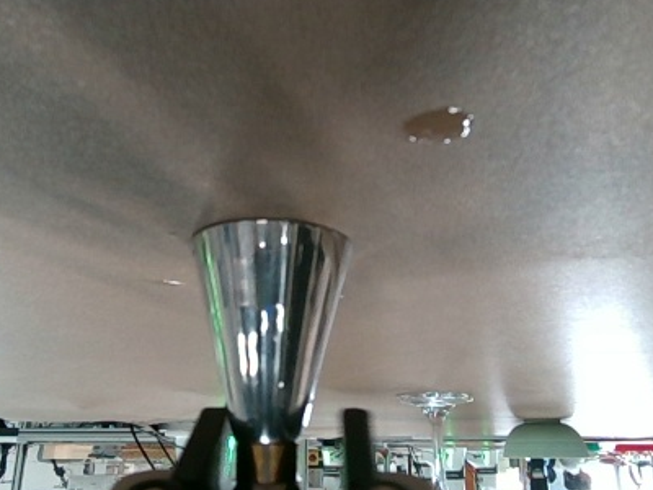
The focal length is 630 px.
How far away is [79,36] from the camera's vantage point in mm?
80

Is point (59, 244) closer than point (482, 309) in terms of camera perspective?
Yes

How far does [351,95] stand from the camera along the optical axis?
0.095 metres

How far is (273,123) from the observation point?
0.103 metres

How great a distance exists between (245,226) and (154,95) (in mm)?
49

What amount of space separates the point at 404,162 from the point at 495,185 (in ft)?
0.074

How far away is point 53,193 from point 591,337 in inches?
9.77

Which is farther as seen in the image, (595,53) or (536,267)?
(536,267)

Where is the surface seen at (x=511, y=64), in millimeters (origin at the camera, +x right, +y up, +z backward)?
(26, 25, -87)

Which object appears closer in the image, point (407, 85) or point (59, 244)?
point (407, 85)

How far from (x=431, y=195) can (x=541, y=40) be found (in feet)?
0.172

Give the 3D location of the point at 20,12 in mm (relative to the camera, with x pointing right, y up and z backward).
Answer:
(-37, 28, -76)

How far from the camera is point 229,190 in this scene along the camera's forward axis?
0.418 ft

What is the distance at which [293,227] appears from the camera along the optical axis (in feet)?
0.456

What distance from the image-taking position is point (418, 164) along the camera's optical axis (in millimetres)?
117

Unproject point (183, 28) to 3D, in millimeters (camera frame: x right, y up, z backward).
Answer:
(-18, 27, -79)

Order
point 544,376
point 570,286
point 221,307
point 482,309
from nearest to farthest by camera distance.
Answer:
point 221,307, point 570,286, point 482,309, point 544,376

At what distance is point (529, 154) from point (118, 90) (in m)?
0.071

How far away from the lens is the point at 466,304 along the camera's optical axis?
226 mm

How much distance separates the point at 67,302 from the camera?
22.4 centimetres

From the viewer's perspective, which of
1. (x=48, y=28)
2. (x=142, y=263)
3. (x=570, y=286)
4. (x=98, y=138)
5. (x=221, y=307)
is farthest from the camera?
(x=570, y=286)

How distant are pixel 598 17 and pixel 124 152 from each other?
7.8 cm

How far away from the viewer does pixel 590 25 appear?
79 millimetres
